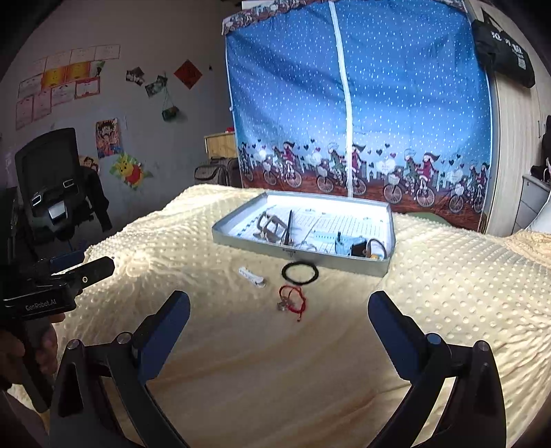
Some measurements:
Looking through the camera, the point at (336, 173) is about 103 centimeters away.
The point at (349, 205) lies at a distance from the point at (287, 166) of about 75 centimeters.
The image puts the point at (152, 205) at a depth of 201 centimeters.
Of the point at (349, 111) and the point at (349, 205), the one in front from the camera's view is the point at (349, 205).
